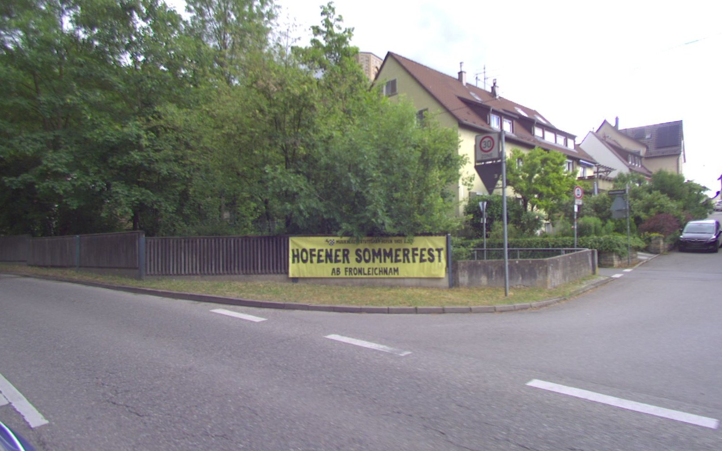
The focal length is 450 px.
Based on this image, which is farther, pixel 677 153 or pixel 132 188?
pixel 677 153

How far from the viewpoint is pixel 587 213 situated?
22581mm

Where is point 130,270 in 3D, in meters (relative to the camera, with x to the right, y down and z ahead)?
(-6.10, 1.15, 12.08)

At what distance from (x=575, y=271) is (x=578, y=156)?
28902 millimetres

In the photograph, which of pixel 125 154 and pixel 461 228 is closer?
pixel 461 228

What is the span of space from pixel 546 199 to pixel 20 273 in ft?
78.0

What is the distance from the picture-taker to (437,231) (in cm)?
1134

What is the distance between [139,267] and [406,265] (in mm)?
6864

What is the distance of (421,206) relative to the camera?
11439 millimetres

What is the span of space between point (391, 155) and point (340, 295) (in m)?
5.23

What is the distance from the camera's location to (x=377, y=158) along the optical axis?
12341mm

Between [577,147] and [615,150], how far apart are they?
1158cm

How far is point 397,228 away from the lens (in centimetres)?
1139

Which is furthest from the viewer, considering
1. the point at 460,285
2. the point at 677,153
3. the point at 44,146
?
the point at 677,153

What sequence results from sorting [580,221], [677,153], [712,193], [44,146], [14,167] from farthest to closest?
1. [677,153]
2. [712,193]
3. [580,221]
4. [14,167]
5. [44,146]

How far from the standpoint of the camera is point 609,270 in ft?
59.9

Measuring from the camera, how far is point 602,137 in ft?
185

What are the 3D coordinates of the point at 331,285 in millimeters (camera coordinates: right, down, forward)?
(-731, 1480, 11331)

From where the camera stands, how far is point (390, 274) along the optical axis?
11.2 meters

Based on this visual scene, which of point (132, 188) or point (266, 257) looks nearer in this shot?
point (266, 257)

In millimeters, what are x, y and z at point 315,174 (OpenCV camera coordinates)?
(-1229, -1350, 12160)

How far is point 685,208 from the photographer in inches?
1217

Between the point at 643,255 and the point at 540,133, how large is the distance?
49.1 feet
